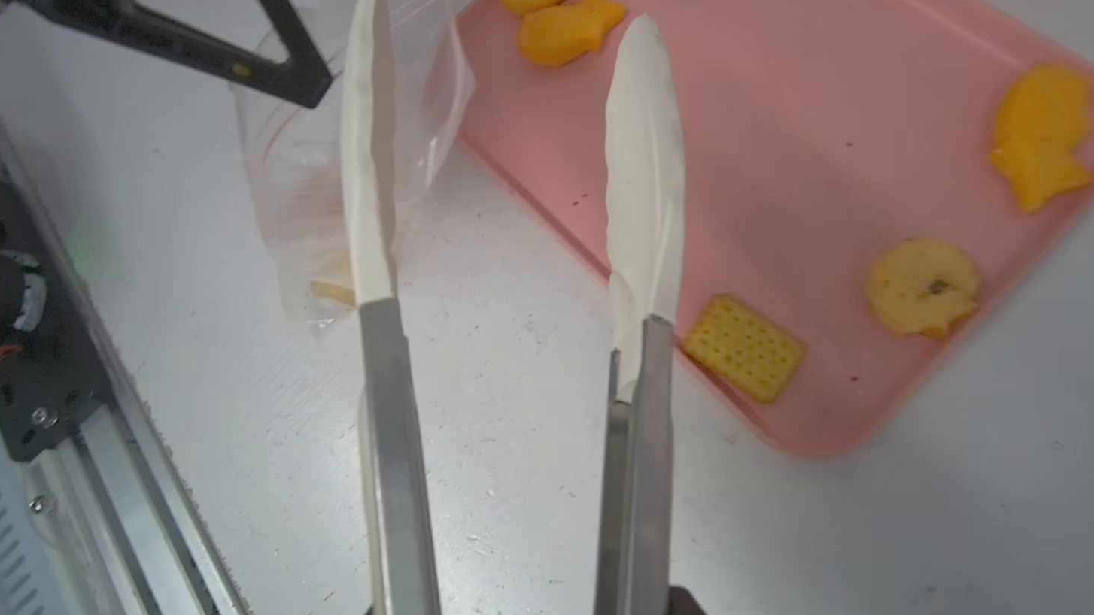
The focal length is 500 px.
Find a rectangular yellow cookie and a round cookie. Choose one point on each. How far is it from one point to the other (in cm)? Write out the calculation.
Rectangular yellow cookie: pixel (735, 340), depth ≈ 23.6 cm
Round cookie: pixel (921, 289), depth ≈ 22.2 cm
Offset in the image plane ≈ 7.8 cm
Depth offset = 23.6 - 22.2 = 1.4 cm
Total distance = √(offset in the image plane² + depth offset²) = √(7.8² + 1.4²) = 7.9 cm
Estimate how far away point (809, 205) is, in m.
0.252
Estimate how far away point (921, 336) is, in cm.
22.7
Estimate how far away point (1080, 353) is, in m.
0.216
